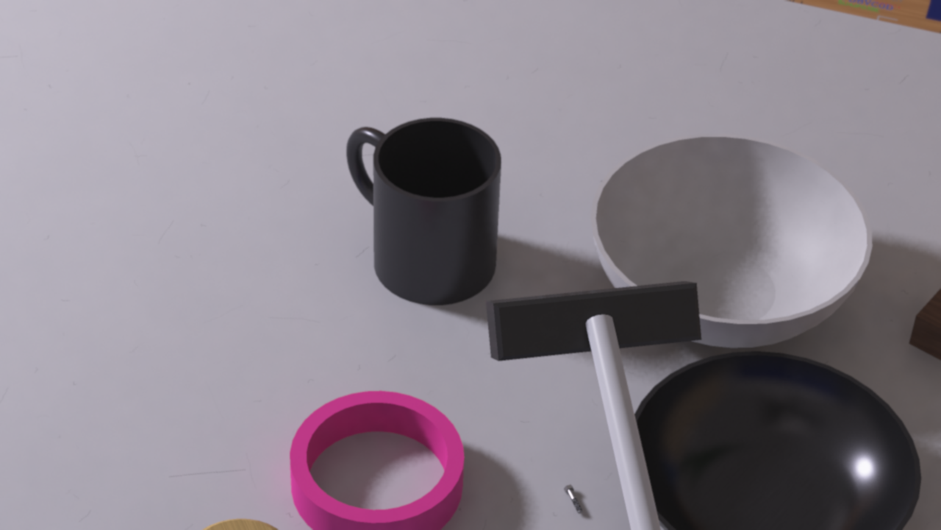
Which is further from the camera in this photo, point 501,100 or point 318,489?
point 501,100

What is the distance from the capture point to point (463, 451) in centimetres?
110.7

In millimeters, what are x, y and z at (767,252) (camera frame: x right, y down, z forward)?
(181, -7, 1255)

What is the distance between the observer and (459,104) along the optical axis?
1359 millimetres

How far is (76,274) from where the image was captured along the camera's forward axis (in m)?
1.231

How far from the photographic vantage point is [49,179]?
1293 mm

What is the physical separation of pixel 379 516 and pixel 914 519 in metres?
0.292

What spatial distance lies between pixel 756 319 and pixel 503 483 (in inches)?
7.77

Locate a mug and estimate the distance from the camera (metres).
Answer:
(429, 230), 1.179 metres

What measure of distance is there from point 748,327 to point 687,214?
0.464ft

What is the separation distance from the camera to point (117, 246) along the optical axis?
4.101 feet

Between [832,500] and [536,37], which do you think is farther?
[536,37]

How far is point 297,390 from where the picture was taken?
46.01 inches

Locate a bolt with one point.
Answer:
(570,492)

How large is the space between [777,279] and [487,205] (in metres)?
0.189

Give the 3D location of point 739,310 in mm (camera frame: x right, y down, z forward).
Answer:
(160, 27, 1220)

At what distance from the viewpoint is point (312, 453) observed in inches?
44.14

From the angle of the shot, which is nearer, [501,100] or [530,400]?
[530,400]

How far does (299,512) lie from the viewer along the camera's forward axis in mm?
1101
